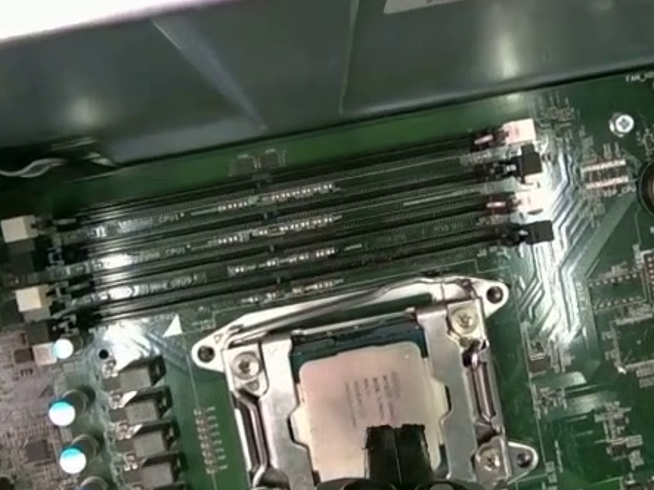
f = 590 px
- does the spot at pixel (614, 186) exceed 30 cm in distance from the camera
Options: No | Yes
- No
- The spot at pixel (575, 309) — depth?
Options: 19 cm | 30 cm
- 19 cm
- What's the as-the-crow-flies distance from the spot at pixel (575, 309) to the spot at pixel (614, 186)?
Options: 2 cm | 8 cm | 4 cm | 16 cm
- 4 cm
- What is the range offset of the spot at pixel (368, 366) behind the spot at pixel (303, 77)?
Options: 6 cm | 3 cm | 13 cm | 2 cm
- 6 cm
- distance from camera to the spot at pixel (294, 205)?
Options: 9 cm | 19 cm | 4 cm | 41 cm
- 19 cm
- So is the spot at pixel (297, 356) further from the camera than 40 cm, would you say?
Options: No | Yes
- No
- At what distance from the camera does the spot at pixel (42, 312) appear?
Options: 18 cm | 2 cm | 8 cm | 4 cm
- 18 cm
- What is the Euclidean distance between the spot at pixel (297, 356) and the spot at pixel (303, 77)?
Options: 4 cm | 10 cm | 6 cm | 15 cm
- 10 cm
